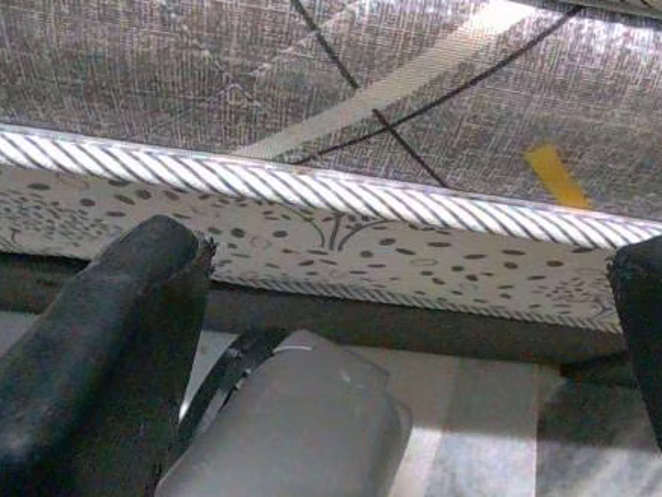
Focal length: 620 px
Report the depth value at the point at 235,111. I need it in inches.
I'd estimate 6.2 in.

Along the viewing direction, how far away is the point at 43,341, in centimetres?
6.5 cm from the camera.

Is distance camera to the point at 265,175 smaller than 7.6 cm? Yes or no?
No.

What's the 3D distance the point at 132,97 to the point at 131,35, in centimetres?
Looks like 1.8 cm.

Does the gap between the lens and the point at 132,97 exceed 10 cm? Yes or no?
Yes.

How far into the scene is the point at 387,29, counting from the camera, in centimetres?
It's 13.6 cm away.

